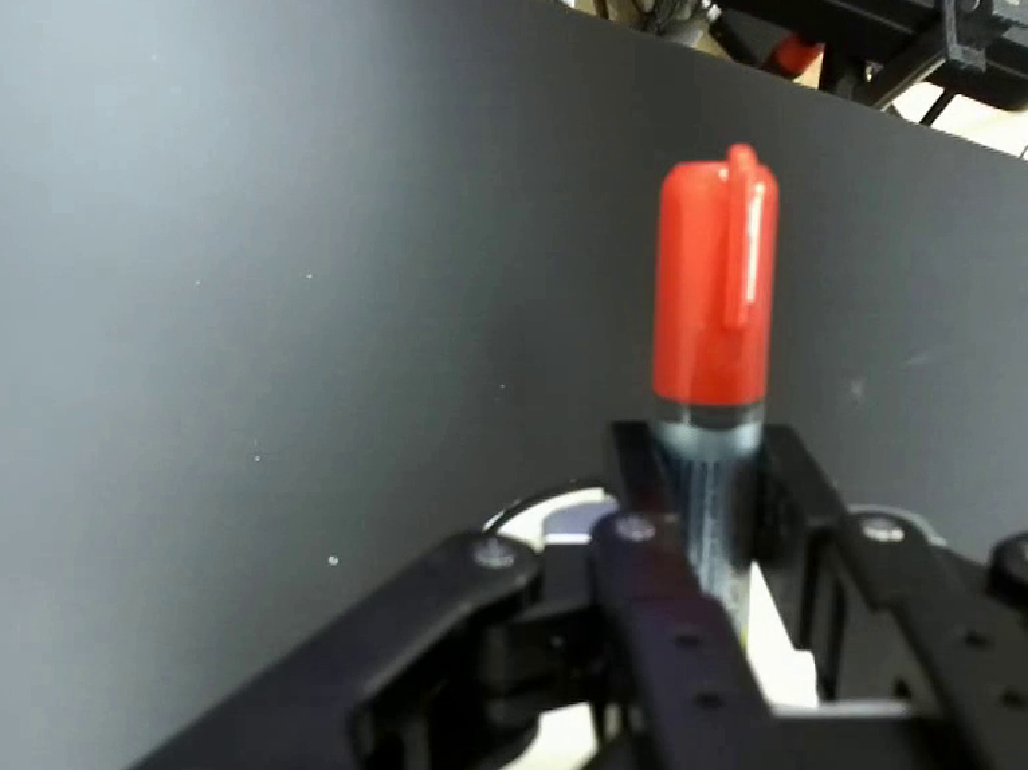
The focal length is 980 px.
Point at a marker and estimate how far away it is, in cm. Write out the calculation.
Location: (718, 195)
Edge pixels: (653, 386), (765, 392)
Span in pixels = sqrt((765 - 653)**2 + (392 - 386)**2) = 112 px
Real span ~ 1.8 cm
Depth = focal length * real span / span in pixels = 980 * 1.8 / 112 = 15.8 cm
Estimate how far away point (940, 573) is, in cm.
11.6
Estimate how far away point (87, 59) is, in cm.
29.7
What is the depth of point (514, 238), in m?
0.326
